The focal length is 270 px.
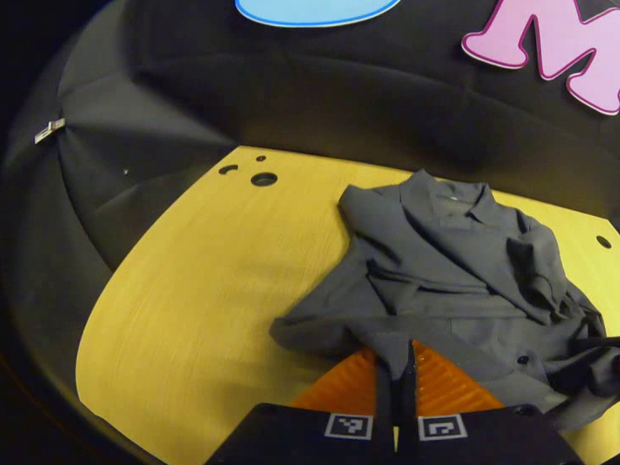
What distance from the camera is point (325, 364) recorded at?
0.255 metres

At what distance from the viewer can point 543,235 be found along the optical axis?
32.1 cm

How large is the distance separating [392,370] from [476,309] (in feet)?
0.811

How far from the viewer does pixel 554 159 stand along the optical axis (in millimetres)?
362

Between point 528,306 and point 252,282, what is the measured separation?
1.214ft

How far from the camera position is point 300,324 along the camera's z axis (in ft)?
0.857

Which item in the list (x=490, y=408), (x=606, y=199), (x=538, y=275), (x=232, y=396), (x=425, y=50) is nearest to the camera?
(x=490, y=408)

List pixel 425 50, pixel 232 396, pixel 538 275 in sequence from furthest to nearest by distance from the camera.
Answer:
pixel 425 50, pixel 538 275, pixel 232 396

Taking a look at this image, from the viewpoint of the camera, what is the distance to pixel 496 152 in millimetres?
420

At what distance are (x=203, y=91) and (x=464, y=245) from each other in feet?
2.002

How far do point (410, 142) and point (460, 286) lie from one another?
0.337m

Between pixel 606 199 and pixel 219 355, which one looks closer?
pixel 219 355

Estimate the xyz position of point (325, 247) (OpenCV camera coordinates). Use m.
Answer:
(0.022, 0.025, 0.392)

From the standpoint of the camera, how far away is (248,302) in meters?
0.322

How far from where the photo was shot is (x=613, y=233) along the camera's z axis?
0.378 m

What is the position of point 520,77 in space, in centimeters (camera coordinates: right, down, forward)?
(31.5, -30.0, 27.0)

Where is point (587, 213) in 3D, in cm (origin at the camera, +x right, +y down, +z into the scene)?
(71.7, -5.8, 42.6)

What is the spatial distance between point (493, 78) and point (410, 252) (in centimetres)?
35.7

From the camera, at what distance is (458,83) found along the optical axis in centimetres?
33.2

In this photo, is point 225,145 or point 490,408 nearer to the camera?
point 490,408

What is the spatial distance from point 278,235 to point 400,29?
41.5cm

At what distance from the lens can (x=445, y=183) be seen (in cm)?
50.8

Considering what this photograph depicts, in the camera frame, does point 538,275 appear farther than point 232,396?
Yes
